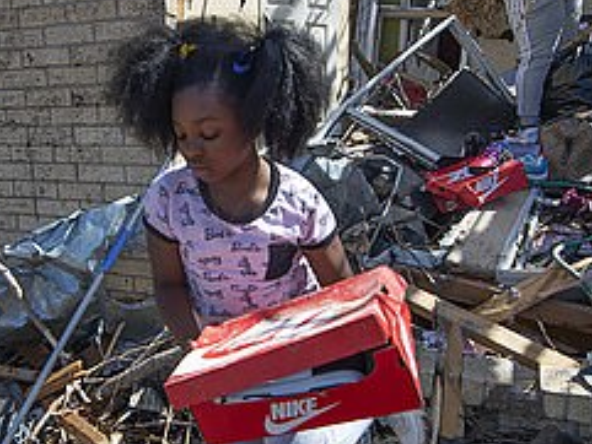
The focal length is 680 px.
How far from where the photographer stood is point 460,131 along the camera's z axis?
5.37m

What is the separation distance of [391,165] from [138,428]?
101 inches

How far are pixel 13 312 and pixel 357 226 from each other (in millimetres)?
2024

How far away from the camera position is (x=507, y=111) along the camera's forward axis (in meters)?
5.42

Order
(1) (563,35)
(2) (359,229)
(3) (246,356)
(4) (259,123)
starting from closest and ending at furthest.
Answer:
1. (3) (246,356)
2. (4) (259,123)
3. (2) (359,229)
4. (1) (563,35)

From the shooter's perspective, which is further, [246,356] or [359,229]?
[359,229]

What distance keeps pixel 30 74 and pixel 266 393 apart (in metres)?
3.02

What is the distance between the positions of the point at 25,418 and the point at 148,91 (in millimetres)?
1804

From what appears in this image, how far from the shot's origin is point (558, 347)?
11.2 ft

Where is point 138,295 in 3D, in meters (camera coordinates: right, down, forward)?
(-0.94, 0.44, 3.91)

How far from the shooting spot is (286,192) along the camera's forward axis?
222 cm

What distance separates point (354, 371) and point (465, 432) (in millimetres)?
1600

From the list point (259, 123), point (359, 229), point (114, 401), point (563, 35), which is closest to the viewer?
point (259, 123)

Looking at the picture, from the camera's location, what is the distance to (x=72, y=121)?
12.8 ft

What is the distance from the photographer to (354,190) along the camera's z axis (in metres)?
4.24

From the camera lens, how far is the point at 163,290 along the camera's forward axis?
7.42ft

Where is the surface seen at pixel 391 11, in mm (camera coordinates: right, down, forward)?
(1338, -3110, 10813)

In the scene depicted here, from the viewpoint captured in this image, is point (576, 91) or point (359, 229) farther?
point (576, 91)

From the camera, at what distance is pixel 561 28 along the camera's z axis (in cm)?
498

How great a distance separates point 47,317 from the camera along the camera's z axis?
3.46 metres

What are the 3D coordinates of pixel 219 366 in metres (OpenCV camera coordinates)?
(-0.19, 0.35, 1.59)

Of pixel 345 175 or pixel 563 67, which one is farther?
pixel 563 67

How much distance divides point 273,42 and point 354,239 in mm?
2021
